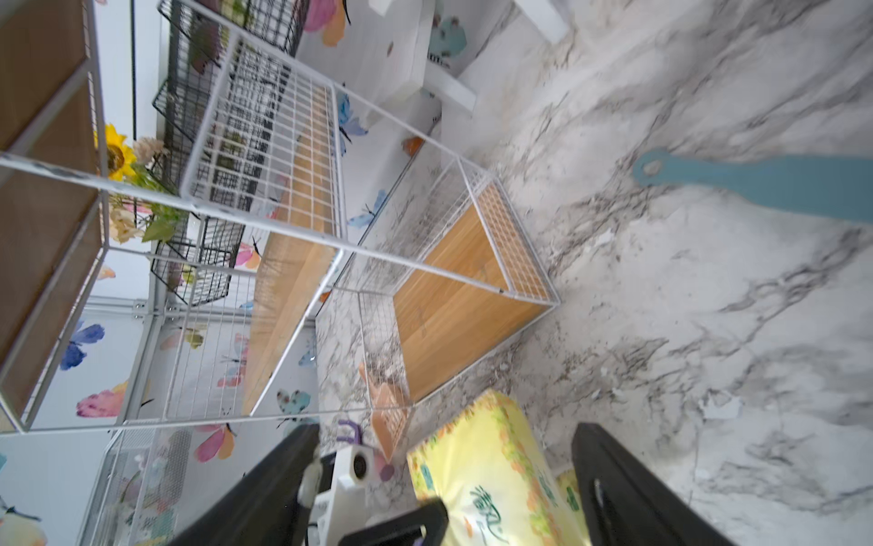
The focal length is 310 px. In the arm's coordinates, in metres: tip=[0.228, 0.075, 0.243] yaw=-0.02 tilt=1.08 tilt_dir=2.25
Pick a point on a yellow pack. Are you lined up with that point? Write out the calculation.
Yellow pack: pixel (477, 465)
Where the gripper would land if lowered straight down: (675, 399)
Gap right in the picture ≈ -0.072 m
Gap up in the picture ≈ -0.034 m
Picture right, in the arm's axes = (cos(yaw), sin(yaw)) = (cos(-0.02), sin(-0.02)) = (1.000, -0.020)
Picture up, in the arm's axes = (-sin(yaw), cos(yaw)) = (0.020, 1.000)
Move = gap right × picture right + gap up × picture up = -0.072 × (1.000, -0.020) + (-0.034) × (0.020, 1.000) = (-0.073, -0.033) m
New position = tip + move = (0.228, 0.075) + (-0.073, -0.033) = (0.155, 0.042) m
Distance to move = √((-0.073)² + (-0.033)²) = 0.080 m
Lined up (within 0.02 m)? 0.080 ≥ 0.02, so no
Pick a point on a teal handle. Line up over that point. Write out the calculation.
Teal handle: pixel (780, 184)
Where the gripper would land if lowered straight down: (675, 399)
Gap right in the picture ≈ 0.086 m
Gap up in the picture ≈ 0.140 m
Picture right, in the arm's axes = (cos(yaw), sin(yaw)) = (cos(-0.02), sin(-0.02)) = (1.000, -0.020)
Picture up, in the arm's axes = (-sin(yaw), cos(yaw)) = (0.020, 1.000)
Move = gap right × picture right + gap up × picture up = 0.086 × (1.000, -0.020) + 0.140 × (0.020, 1.000) = (0.089, 0.138) m
New position = tip + move = (0.228, 0.075) + (0.089, 0.138) = (0.317, 0.213) m
Distance to move = √(0.089² + 0.138²) = 0.164 m
Already lined up (within 0.02 m)? 0.164 ≥ 0.02, so no
